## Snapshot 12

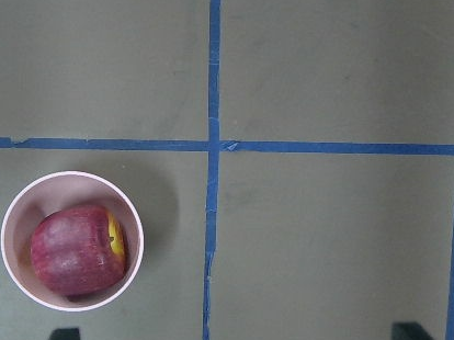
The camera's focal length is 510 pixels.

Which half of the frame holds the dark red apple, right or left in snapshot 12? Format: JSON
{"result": "left"}
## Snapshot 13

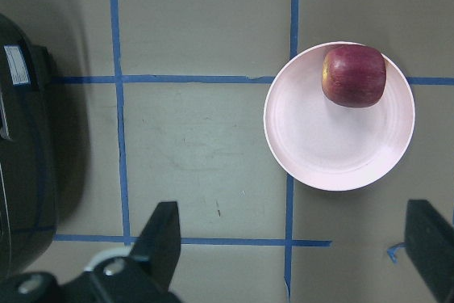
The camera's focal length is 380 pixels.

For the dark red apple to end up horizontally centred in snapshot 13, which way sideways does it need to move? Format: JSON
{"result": "left"}
